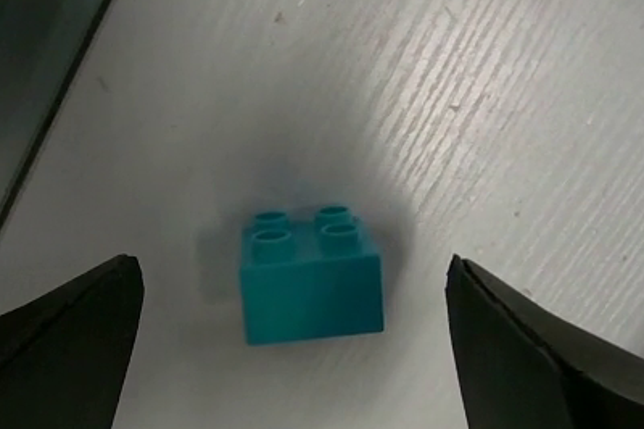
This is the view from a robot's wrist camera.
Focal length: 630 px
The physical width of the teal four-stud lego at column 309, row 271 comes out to 3.1 cm.
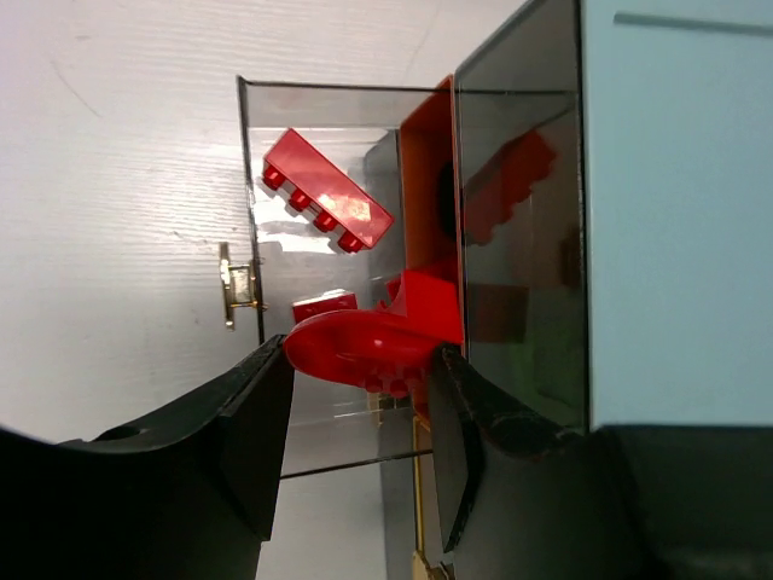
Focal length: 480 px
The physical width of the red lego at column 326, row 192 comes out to 2.2 cm.
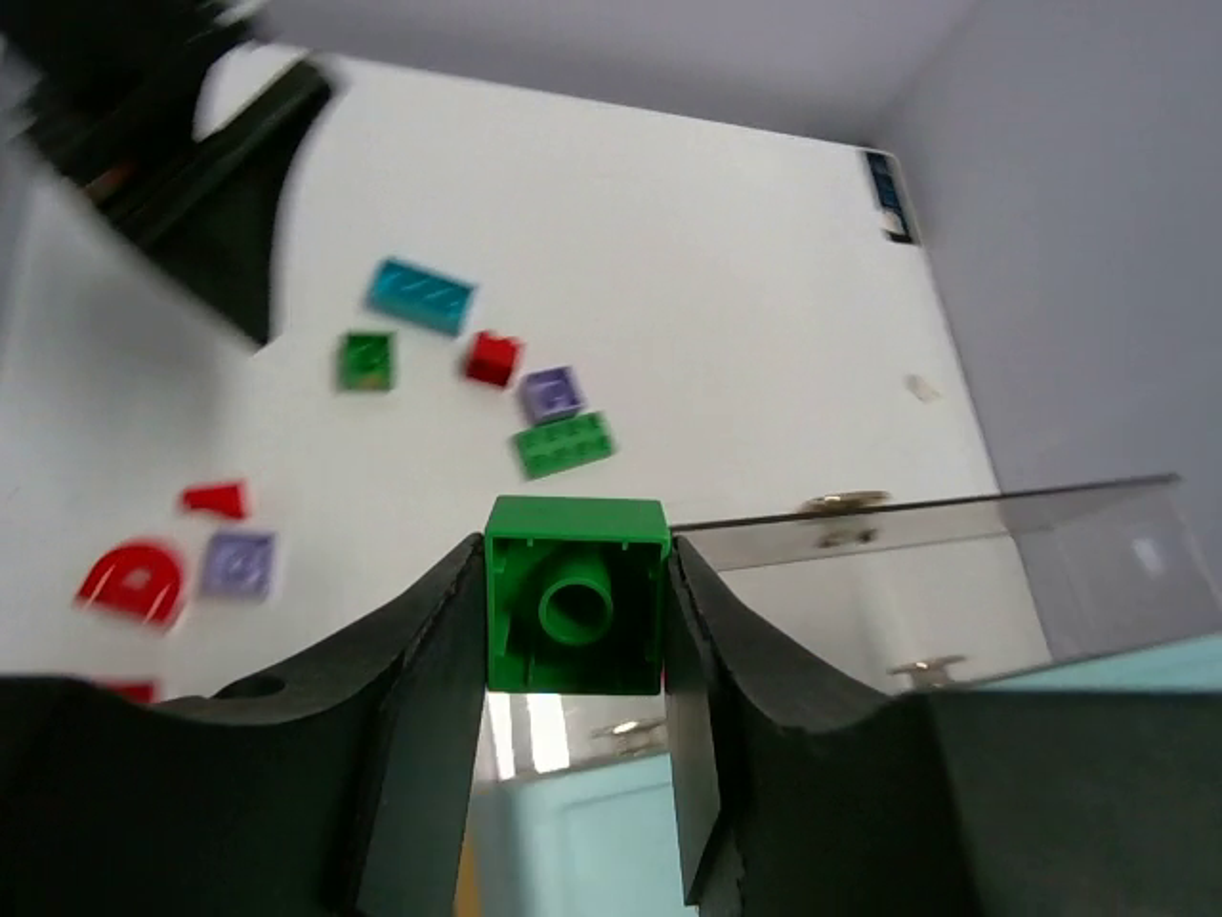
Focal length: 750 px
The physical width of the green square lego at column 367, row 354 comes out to 3.2 cm.
